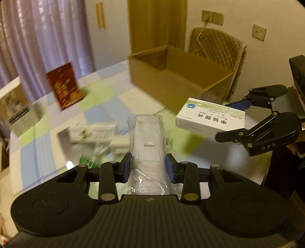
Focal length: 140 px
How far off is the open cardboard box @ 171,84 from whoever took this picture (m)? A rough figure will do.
0.39 m
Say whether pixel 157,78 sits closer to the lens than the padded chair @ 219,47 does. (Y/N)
Y
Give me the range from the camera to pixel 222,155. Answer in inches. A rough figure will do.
13 in
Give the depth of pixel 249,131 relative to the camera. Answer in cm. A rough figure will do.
16 cm
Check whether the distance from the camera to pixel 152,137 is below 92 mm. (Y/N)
N
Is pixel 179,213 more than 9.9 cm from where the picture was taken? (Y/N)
N
